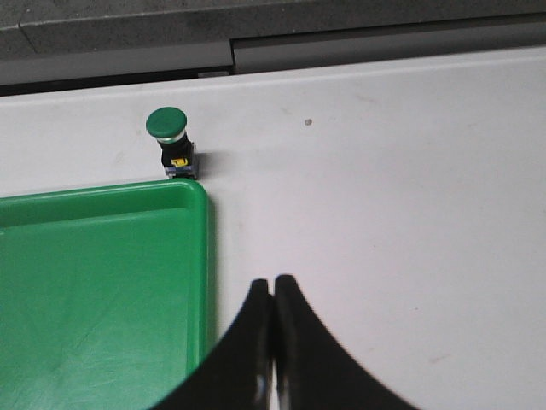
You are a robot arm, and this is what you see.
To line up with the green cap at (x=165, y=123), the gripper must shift left.
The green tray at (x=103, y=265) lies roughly 13 inches from the fingertips.
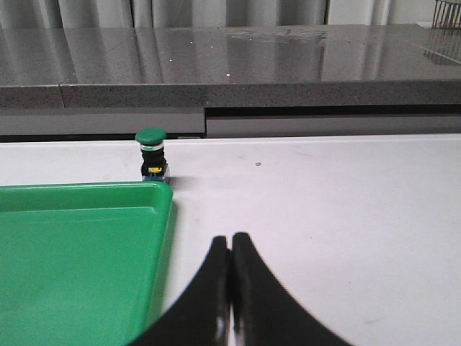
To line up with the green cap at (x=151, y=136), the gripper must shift left.
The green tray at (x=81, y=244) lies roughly 12 inches from the fingertips.
